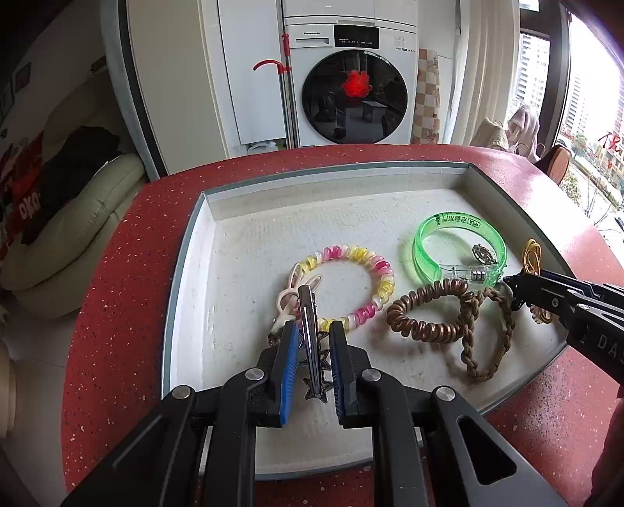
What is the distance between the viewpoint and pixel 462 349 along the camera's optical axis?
0.400ft

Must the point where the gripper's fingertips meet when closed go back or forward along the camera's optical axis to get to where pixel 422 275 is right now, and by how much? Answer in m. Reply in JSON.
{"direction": "forward", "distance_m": 0.021}

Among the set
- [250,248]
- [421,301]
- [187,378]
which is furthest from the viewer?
[250,248]

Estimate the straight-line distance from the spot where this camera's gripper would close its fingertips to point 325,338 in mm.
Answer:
9

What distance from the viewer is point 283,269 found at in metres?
0.173

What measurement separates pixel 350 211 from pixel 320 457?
189 mm

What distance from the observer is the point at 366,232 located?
0.630 feet

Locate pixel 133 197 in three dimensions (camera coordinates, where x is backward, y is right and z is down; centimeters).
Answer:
(-66.9, -66.2, -25.2)

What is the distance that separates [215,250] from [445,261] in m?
0.186

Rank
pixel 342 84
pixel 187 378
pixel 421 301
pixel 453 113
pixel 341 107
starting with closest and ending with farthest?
pixel 187 378 < pixel 421 301 < pixel 342 84 < pixel 341 107 < pixel 453 113

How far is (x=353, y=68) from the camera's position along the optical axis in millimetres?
762

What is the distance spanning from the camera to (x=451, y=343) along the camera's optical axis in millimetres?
125

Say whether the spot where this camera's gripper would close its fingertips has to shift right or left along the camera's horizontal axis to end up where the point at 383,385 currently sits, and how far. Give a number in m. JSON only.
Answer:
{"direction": "right", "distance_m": 0.023}

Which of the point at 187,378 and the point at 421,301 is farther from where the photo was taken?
the point at 421,301

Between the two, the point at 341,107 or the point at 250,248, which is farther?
the point at 341,107

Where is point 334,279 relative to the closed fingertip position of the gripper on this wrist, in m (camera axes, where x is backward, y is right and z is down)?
(-0.032, 0.013, -0.027)

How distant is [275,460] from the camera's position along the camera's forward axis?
0.093 m

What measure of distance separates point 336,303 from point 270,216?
0.108 m

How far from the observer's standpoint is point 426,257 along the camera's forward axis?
151mm

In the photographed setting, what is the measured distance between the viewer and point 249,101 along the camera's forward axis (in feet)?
2.836

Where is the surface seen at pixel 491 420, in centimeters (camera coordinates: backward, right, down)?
(-9.2, 10.5, 9.1)

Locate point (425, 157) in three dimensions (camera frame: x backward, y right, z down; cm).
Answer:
(-30.0, 16.1, -16.0)

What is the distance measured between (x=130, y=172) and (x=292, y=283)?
0.879m

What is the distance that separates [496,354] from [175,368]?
0.189 meters

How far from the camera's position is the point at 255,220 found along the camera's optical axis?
0.694 feet

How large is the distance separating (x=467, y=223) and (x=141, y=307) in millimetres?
282
